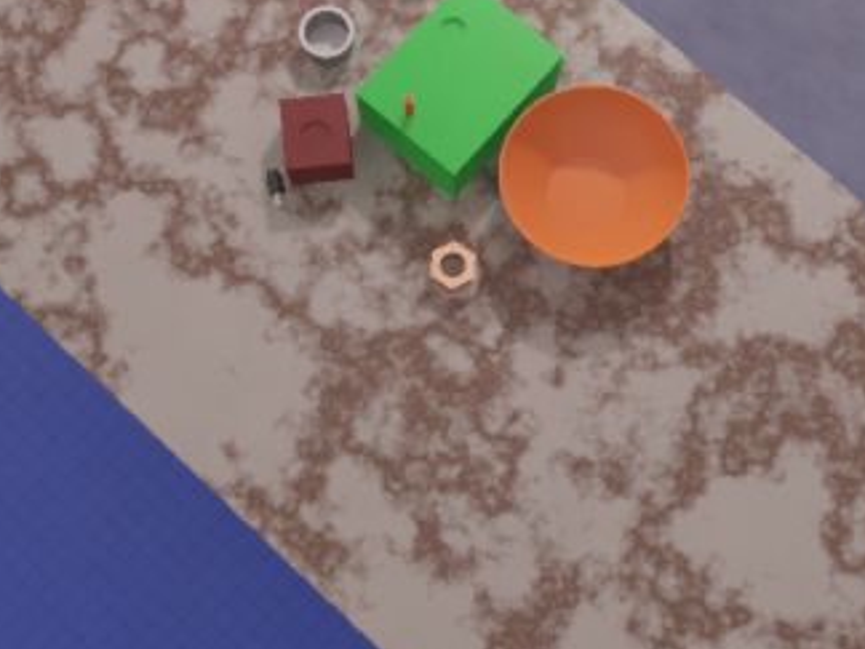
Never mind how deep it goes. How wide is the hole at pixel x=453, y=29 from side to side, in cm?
2.3
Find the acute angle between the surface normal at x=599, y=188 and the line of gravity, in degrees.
0
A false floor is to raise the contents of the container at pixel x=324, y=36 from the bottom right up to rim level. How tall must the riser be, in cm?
2.4
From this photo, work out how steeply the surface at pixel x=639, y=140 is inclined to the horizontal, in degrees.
47
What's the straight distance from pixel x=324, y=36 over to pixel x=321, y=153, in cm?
13.9
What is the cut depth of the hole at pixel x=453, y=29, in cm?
0.4
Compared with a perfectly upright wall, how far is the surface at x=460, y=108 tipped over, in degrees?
90
